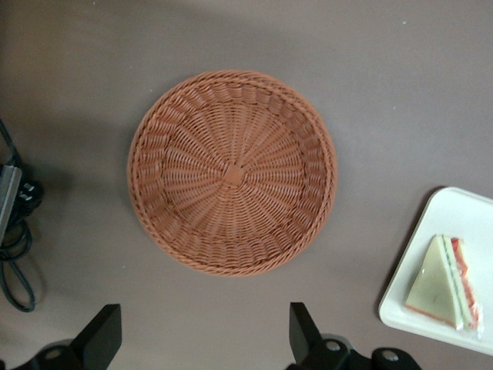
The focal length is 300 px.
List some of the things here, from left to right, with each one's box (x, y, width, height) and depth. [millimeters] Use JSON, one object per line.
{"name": "round brown wicker basket", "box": [128, 70, 209, 205], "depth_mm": 453}
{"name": "white rectangular plate", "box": [379, 187, 114, 168], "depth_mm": 493}
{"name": "wrapped sandwich", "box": [405, 235, 76, 96], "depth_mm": 471}

